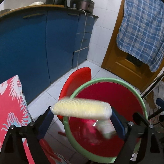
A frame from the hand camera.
(1) From this vantage point, how far off is the tiled floor located at <53, 96>? Report lengths in centimeters. Reply in plain English.
Solution: Estimated at 73.1 cm.
(2) What's the difference between how far point <82, 97> is and how far the pale corn cob located at <82, 109> is from the camera? Report lengths in centimeters. Reply in plain English.
Solution: 14.5 cm, approximately.
(3) Which of the red stool located at <76, 81> or point <46, 46> is the shorter distance from the camera? Reply in plain English.
Solution: The red stool located at <76, 81> is the nearer one.
(4) Is it more than 42 cm from the camera to point <60, 60>? True or false?
Solution: true
(5) What depth would a depth sensor at the camera report for point <35, 39>? Report lengths in centimeters. Reply in plain English.
Solution: It's roughly 38.4 cm from the lens.
(6) Tell me if point <68, 39> is beyond 94 cm from the camera. True or false?
Solution: false
(7) Work out whether point <39, 45> or point <138, 103> is the more distant one. Reply in plain English.
Solution: Point <39, 45> lies farther out.
(8) Estimate the true distance between the pale corn cob located at <82, 109> and the red stool located at <76, 81>. Report lengths in centimeters. Reply in plain English.
Solution: Around 21.5 cm.
